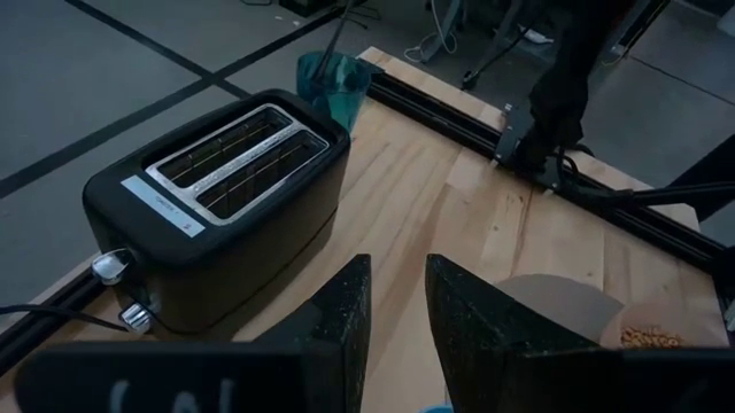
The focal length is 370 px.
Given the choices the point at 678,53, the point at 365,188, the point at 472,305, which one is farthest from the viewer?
the point at 678,53

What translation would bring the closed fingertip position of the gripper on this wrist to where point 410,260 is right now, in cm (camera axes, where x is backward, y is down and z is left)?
(-38.0, 4.8, -4.3)

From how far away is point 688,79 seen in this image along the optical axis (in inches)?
147.20

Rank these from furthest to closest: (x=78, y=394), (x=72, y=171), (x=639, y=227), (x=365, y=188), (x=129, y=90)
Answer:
1. (x=129, y=90)
2. (x=72, y=171)
3. (x=639, y=227)
4. (x=365, y=188)
5. (x=78, y=394)

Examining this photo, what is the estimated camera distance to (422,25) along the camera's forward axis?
3.13 m

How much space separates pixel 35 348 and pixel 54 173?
4.664 ft

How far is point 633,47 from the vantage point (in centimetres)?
400.9

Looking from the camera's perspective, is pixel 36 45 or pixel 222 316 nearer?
pixel 222 316

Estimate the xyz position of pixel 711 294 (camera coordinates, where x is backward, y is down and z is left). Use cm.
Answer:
(-60.5, 13.8, -56.1)

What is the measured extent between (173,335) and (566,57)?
60.4 centimetres

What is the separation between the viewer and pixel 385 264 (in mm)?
476

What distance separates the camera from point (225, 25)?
236.7 centimetres

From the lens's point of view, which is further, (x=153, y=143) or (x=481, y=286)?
(x=153, y=143)

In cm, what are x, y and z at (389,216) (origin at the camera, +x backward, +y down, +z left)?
(-53.2, 0.9, -2.8)

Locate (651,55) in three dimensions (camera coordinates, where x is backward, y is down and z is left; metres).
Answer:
(-3.924, -1.651, -3.005)

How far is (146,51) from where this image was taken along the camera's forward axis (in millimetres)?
2002

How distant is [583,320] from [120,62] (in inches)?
89.93

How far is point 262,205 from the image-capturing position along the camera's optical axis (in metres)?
0.29

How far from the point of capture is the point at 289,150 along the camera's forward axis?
0.34m

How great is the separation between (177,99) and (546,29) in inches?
107.26

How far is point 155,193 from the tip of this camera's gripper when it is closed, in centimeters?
23.7

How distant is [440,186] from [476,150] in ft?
0.46

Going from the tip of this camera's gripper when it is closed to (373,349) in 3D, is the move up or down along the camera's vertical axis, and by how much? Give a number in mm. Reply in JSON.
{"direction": "down", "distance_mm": 131}

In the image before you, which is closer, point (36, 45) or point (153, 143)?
point (153, 143)

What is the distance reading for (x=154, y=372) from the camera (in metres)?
0.03

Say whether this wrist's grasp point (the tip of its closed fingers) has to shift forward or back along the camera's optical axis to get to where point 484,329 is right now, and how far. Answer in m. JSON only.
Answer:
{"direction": "back", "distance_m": 0.043}

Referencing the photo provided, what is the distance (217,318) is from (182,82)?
1.95m
